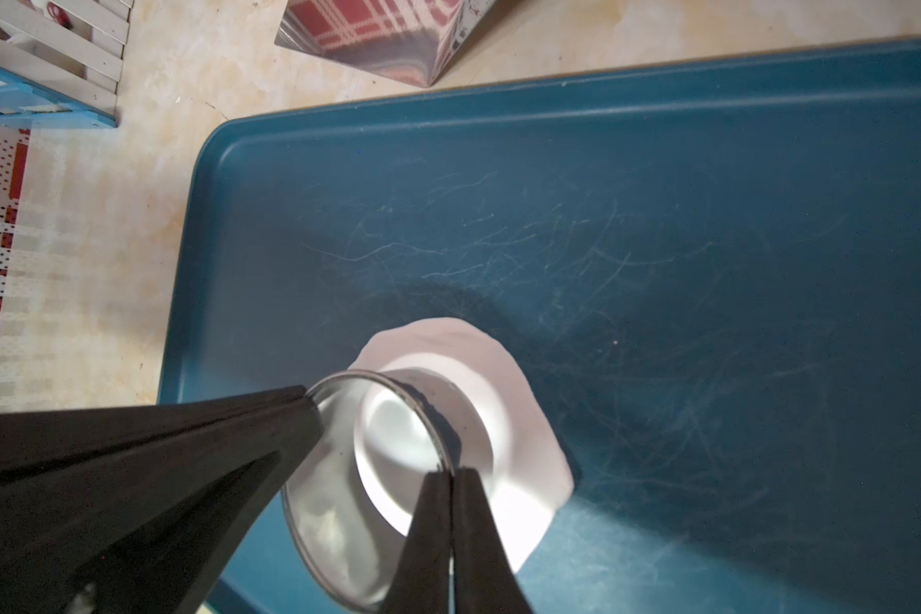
Cropping away the lower part of the picture bit by bit, which of the dough at (458,346) or the small steel cup at (320,505) is the last to remain?
The dough.
To push the small steel cup at (320,505) off the farther of the photo's left and right edges, which side of it do I poke, right or left?
Left.
A scan reads the image's pixels row by row starting from the top. Which does it reach first, the dough at (458,346) or the small steel cup at (320,505)?
The dough.
